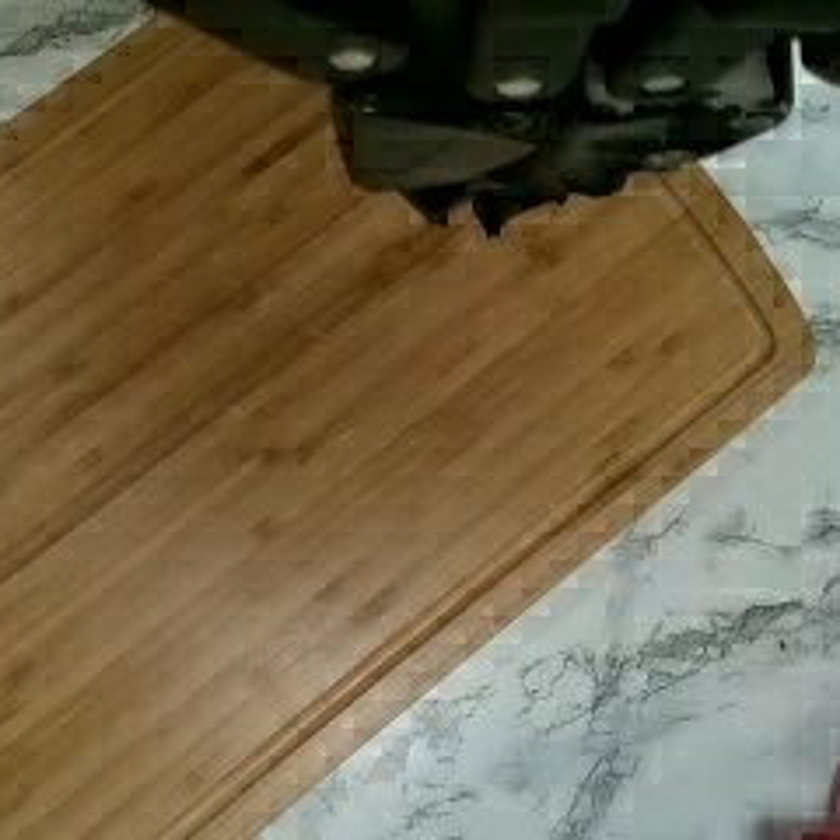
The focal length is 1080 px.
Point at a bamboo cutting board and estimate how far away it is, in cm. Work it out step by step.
Position in the image: (215, 474)
Edges: (15, 119), (428, 684)
Size in pixels = √((428 - 15)² + (684 - 119)²) = 700 px
Physical size ≈ 29.5 cm
Distance from the camera = focal length × physical size / size in pixels = 1080 × 29.5 / 700 = 45.5 cm
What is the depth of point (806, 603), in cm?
43.6
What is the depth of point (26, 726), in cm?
42.2
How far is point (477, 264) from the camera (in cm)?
45.0
